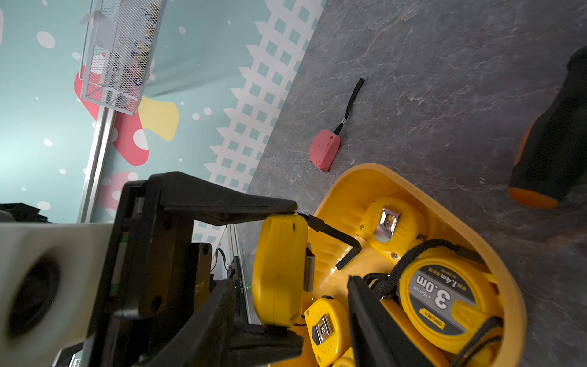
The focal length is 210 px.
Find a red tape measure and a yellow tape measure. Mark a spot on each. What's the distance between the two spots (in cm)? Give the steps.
Red tape measure: pixel (324, 152), depth ≈ 33.8 cm
Yellow tape measure: pixel (275, 254), depth ≈ 11.0 cm
Offset across the image ≈ 10.1 cm
Depth offset = 33.8 − 11.0 = 22.8 cm
Distance = √(offset across the image² + depth offset²) = √(10.1² + 22.8²) = 24.9 cm
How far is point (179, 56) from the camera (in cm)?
53.5
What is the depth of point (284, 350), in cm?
10.6
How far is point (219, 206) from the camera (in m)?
0.12
